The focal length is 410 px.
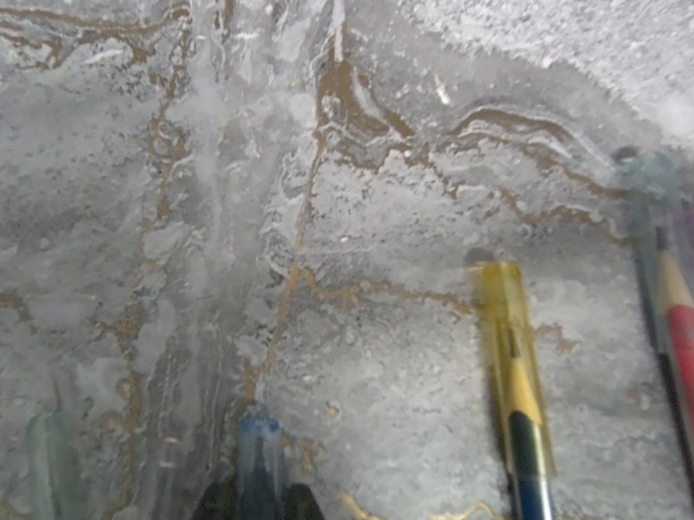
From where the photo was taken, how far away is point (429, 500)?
101mm

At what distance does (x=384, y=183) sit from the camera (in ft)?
0.360

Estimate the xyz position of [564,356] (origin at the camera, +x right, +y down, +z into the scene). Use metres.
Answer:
(0.051, 0.022, 0.114)

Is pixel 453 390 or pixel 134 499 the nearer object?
pixel 134 499

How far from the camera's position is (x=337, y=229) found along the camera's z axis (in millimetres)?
105

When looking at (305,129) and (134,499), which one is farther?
(305,129)

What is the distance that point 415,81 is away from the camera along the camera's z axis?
0.381ft

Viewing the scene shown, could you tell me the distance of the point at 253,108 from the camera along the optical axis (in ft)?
0.343

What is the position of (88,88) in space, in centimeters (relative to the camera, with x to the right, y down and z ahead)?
(-6.5, -4.1, 9.5)

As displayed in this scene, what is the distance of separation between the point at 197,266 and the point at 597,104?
0.368ft

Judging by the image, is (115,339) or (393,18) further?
(393,18)

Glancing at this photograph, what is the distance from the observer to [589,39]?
0.130 m

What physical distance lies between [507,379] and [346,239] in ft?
0.163

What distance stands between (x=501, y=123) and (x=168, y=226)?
8.9 cm

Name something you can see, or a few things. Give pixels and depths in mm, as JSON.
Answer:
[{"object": "blue cap", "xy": [257, 441], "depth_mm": 93}]

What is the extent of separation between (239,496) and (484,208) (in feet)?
0.292

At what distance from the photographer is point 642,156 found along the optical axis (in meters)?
0.128

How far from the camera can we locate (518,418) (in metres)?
0.105
